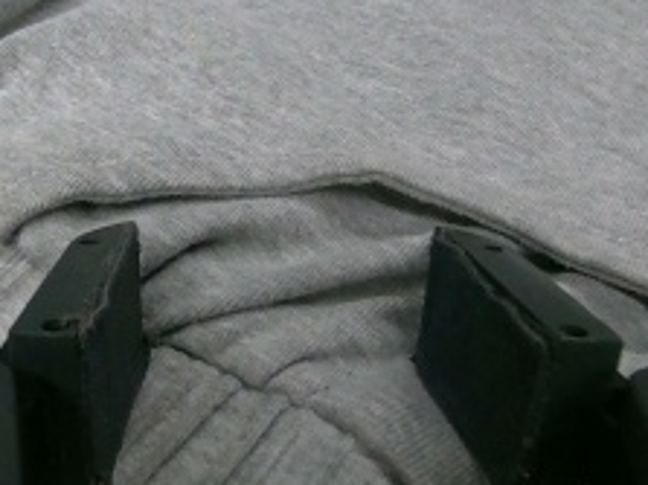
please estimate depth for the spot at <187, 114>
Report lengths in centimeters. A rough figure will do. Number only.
11
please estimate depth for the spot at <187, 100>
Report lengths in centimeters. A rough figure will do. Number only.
12
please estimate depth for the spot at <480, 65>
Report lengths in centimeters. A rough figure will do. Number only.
13
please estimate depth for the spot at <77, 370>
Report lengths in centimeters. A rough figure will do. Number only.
6
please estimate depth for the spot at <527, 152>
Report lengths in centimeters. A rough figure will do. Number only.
12
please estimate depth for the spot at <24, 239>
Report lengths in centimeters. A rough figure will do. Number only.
10
